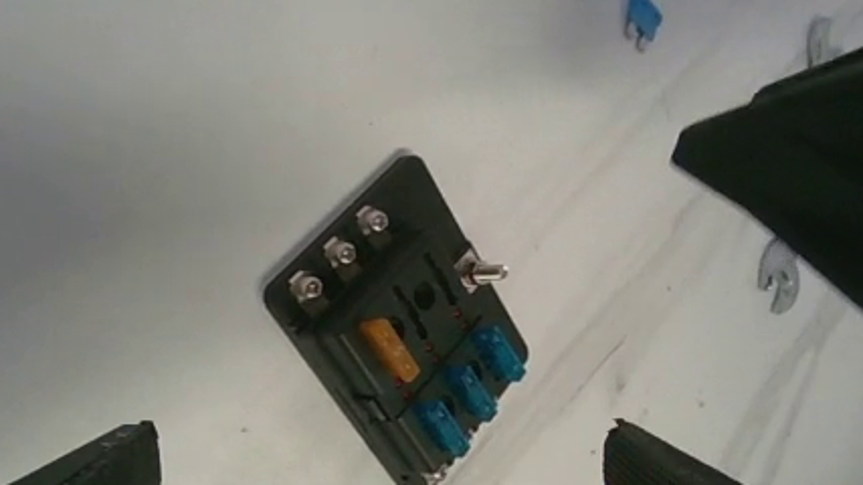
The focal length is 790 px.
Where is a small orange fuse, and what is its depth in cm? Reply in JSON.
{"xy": [382, 336], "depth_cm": 21.1}
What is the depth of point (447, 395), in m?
0.234
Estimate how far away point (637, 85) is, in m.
0.326
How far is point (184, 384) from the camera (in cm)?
20.3
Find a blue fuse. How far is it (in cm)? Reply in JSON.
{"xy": [494, 346], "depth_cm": 23.6}
